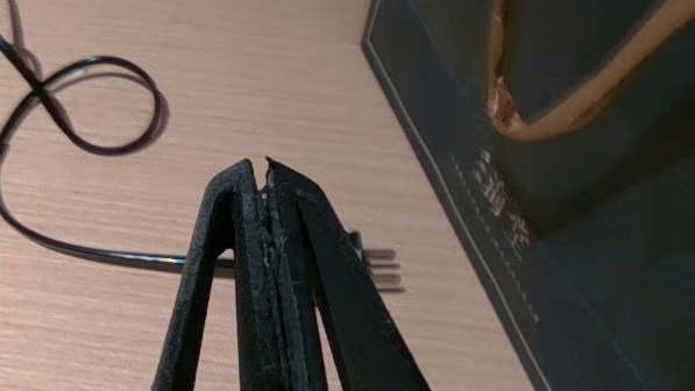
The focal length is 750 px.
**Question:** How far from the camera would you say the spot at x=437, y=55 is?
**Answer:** About 34.2 centimeters.

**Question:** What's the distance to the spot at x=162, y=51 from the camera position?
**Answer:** About 41.2 centimeters.

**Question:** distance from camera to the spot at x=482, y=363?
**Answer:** About 31.3 centimeters.

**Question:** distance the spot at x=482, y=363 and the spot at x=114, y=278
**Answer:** About 15.4 centimeters.

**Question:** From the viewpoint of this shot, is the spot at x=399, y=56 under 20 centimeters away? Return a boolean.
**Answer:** False

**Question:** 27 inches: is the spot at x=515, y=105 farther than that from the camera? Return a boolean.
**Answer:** False

